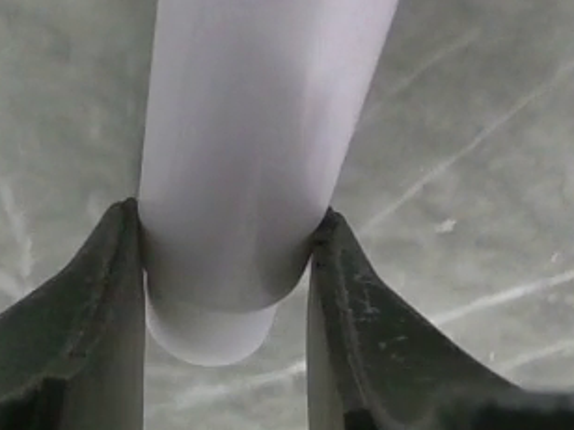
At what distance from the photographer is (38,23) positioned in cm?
13.0

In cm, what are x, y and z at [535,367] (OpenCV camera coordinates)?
(6.8, 4.1, 22.7)

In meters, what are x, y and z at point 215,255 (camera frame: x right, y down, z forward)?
(-0.011, 0.006, 0.128)

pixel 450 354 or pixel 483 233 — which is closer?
pixel 450 354

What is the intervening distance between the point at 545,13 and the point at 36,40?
9.0 cm

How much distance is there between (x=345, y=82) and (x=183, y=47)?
0.073 feet

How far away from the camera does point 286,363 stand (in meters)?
0.207

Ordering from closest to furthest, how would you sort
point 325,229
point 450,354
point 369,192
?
point 450,354, point 325,229, point 369,192

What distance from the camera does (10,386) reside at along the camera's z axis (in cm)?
7.2

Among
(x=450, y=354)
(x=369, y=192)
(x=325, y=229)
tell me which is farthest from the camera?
(x=369, y=192)

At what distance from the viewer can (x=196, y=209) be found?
0.122 m

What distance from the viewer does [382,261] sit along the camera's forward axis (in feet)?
0.609

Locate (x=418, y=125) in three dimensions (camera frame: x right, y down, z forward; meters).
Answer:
(0.026, -0.018, 0.159)

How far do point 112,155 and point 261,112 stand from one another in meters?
0.054

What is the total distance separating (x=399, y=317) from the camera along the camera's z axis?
96 millimetres

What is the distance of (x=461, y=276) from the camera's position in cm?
19.4

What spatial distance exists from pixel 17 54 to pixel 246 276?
0.054 meters

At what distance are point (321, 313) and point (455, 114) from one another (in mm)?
71

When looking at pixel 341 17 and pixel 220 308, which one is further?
pixel 220 308

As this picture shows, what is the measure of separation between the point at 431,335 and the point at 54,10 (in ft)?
0.265

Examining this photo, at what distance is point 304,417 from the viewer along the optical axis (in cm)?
22.6

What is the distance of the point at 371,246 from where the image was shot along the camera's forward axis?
182 millimetres

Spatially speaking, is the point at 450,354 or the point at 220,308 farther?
the point at 220,308
